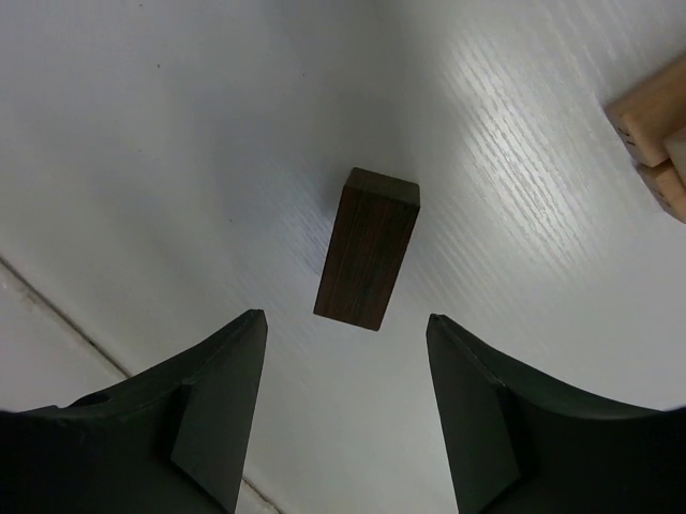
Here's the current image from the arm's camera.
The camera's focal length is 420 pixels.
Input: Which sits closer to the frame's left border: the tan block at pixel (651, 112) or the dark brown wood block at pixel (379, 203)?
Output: The dark brown wood block
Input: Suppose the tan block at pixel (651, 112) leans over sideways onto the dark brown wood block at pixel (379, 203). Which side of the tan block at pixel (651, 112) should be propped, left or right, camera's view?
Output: Left
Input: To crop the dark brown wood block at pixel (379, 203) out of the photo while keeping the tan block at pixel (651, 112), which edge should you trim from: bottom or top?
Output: Bottom
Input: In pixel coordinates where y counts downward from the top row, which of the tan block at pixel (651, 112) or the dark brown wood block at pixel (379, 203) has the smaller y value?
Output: The tan block
